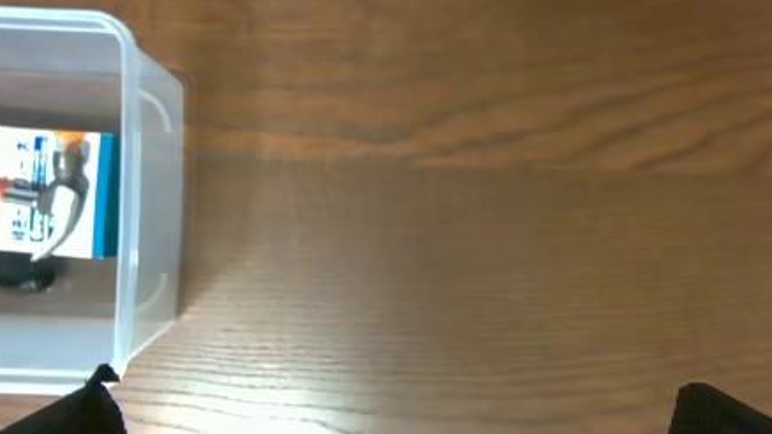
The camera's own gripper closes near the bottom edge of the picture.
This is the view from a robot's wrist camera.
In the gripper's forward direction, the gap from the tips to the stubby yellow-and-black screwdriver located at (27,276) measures 9.3 in.
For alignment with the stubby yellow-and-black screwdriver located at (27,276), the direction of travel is left.
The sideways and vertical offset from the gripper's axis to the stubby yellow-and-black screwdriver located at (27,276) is 9.0 in to the left and 4.2 in down.
